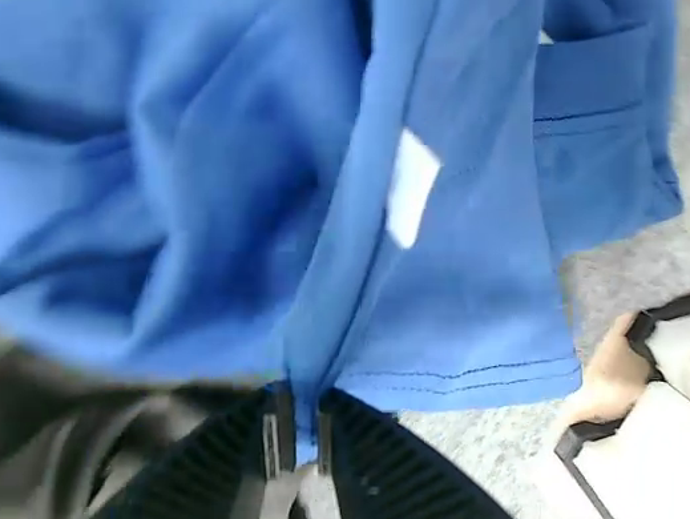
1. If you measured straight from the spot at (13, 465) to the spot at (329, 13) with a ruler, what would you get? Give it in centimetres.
14.0 centimetres
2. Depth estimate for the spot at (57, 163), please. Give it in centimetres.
12.9 centimetres
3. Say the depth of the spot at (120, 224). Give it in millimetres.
137 millimetres
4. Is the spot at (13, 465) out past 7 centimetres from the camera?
yes
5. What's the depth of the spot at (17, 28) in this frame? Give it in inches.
5.0 inches
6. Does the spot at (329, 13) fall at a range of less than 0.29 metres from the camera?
yes
